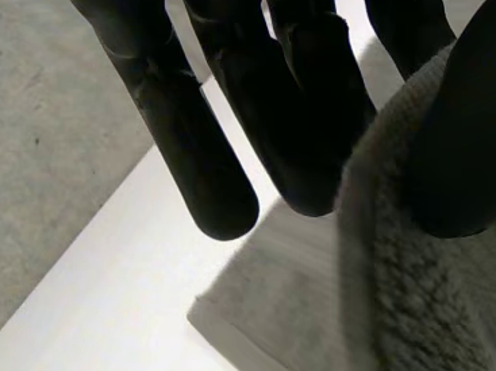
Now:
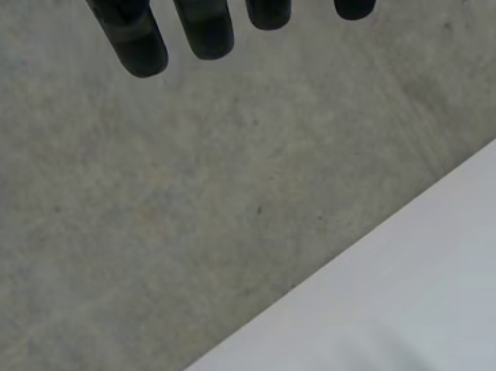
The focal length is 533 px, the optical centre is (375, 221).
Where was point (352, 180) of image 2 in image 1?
[125, 91]
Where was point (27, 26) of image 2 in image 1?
out of view
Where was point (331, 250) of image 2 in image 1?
[127, 162]
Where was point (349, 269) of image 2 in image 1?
[146, 173]
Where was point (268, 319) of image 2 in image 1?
[83, 240]
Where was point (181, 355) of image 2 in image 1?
[7, 299]
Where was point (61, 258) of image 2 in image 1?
out of view
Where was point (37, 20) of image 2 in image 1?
out of view
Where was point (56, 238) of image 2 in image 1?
out of view
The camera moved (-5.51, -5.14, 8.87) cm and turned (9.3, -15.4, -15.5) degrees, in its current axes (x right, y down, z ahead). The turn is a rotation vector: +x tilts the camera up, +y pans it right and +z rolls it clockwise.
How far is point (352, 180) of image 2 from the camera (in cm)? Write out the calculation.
Match in image 1: (125, 91)
Lens distortion: small
With the camera's turn undone = (125, 91) rotated by (-9.3, 15.4, 15.5) degrees = (314, 148)
Disparity in x = 314 - 352 = -38 px
Pixels from centre = 314 - 375 = -61 px
Depth = (focal length * move right - pixels from centre * move ahead) / disparity = (533 * (-5.51) - (-61) * 8.87) / (-38) = (-2936.83 - (-541.07)) / (-38) = -2395.76 / (-38) = 63.0 cm
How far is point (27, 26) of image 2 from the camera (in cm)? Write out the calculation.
Match in image 1: out of view, so can't triangulate
Depth by eye ≈ 48.4 cm
